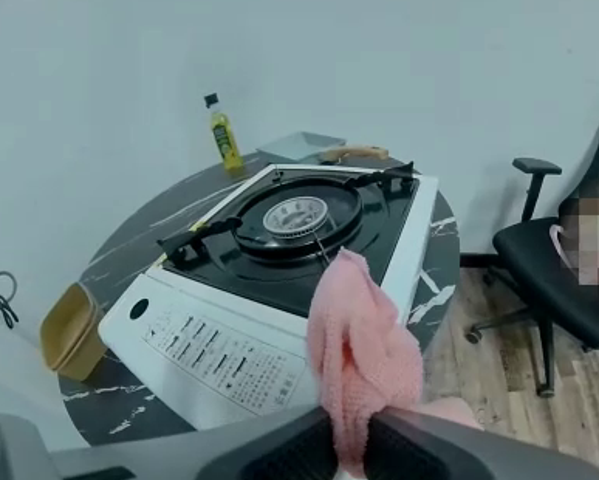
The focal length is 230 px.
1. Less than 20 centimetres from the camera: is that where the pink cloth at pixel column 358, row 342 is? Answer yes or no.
yes
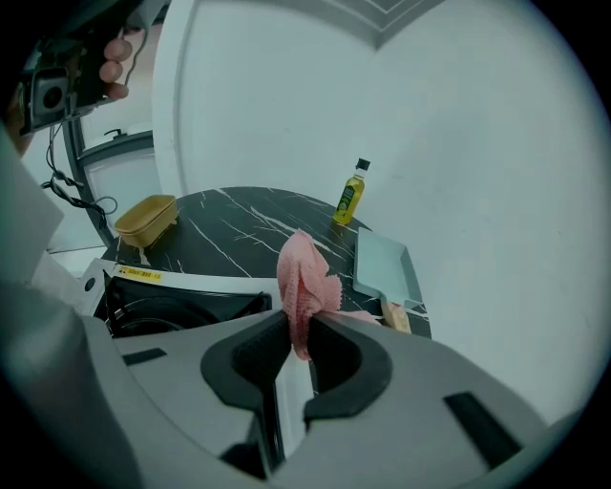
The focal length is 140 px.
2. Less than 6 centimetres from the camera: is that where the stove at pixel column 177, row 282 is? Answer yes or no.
no
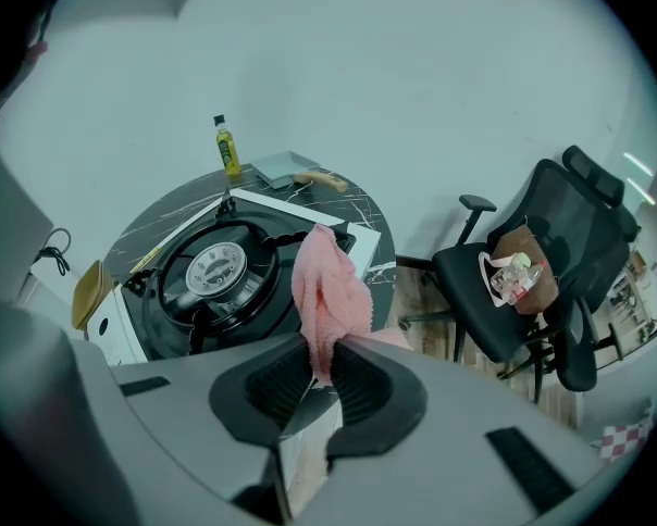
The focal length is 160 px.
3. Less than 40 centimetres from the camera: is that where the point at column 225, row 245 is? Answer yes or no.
yes
